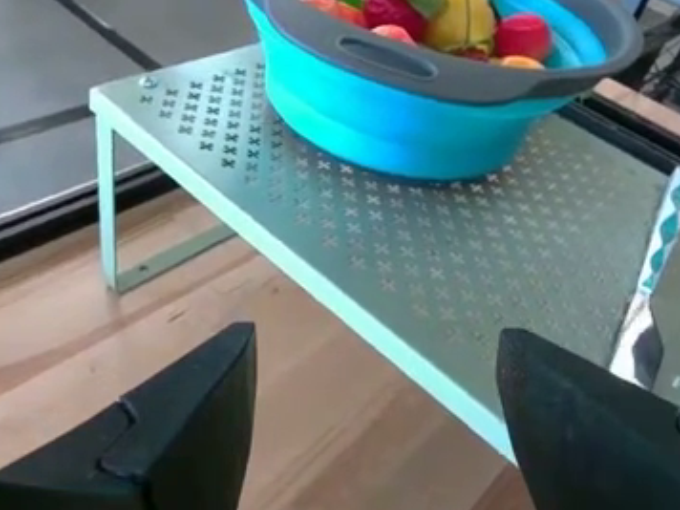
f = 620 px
[request] Please report the distance between the fingertips and the bowl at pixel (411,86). (in m) Digits only.
[reply] 0.120
[request] Please report the distance between the fingertips and the red strawberry at pixel (384,6). (in m) Digits only.
[reply] 0.224
